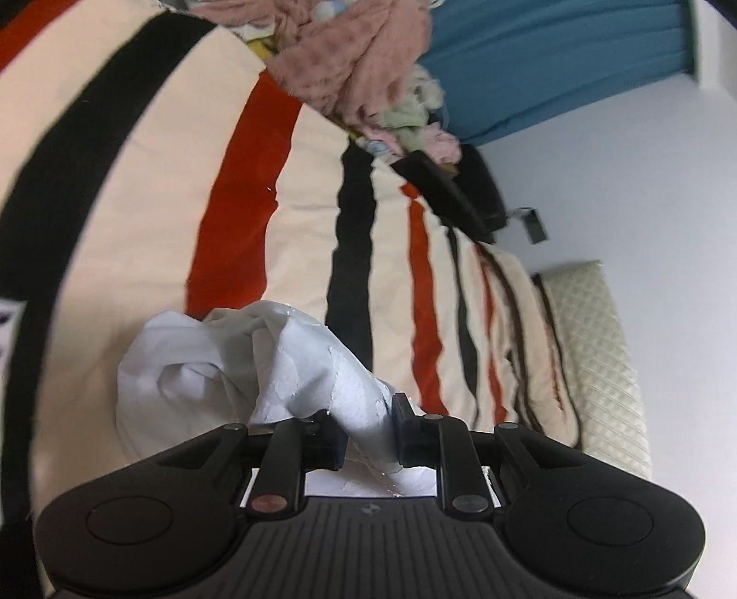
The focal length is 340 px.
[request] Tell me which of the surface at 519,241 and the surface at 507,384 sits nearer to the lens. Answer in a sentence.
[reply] Out of the surface at 519,241 and the surface at 507,384, closest to the camera is the surface at 507,384.
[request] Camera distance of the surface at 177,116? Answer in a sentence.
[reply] The z-distance from the camera to the surface at 177,116 is 0.276 metres.
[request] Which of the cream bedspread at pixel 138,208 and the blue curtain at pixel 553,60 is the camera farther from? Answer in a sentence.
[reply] Of the cream bedspread at pixel 138,208 and the blue curtain at pixel 553,60, the more distant from the viewpoint is the blue curtain.
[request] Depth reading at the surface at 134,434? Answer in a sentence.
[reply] The camera is separated from the surface at 134,434 by 0.154 metres.
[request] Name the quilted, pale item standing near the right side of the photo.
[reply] Likely a mattress or padded headboard
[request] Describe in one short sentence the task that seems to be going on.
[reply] A gripper is picking up or handling a white cloth on a bed.
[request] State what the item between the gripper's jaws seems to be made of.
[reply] Soft white fabric
